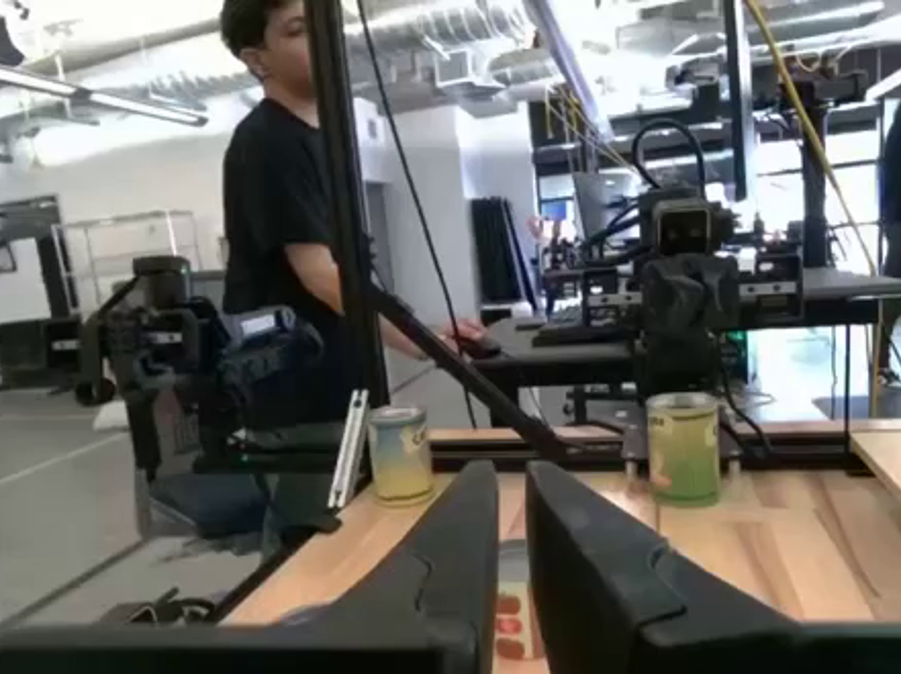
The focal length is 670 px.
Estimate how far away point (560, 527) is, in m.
0.087
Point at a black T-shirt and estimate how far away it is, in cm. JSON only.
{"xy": [276, 170], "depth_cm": 100.5}
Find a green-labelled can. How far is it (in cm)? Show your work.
Position in the image: (399, 425)
Opposite edges: (373, 459), (430, 452)
Apparent size = sqrt((430 - 373)**2 + (459 - 452)**2) = 57 px
True size ~ 6.2 cm
Distance from the camera = focal length * true size / apparent size = 670 * 6.2 / 57 = 72.9 cm
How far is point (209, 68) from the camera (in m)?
3.838
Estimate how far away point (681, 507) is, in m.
0.642
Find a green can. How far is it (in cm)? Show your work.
Position in the image: (685, 472)
Opposite edges: (650, 450), (718, 450)
Apparent size = 718 - 650 = 68 px
True size ~ 6.2 cm
Distance from the camera = focal length * true size / apparent size = 670 * 6.2 / 68 = 61.1 cm
